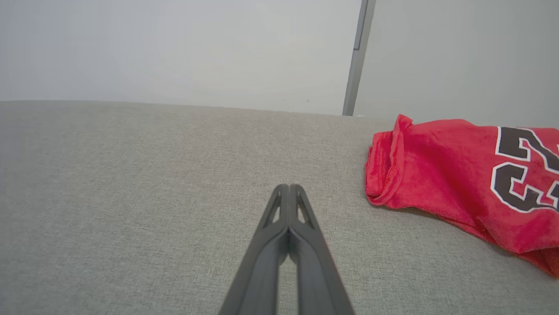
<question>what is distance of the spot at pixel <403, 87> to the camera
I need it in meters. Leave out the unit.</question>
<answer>0.653</answer>
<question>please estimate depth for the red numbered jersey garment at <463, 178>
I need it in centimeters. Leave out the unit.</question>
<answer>24.1</answer>
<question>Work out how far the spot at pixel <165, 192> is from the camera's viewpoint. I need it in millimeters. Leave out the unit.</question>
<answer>261</answer>
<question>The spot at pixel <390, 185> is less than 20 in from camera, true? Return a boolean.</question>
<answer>true</answer>
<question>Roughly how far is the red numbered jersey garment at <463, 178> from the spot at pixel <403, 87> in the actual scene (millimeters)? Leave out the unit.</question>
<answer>489</answer>
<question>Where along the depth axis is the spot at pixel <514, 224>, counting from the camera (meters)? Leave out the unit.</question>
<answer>0.205</answer>
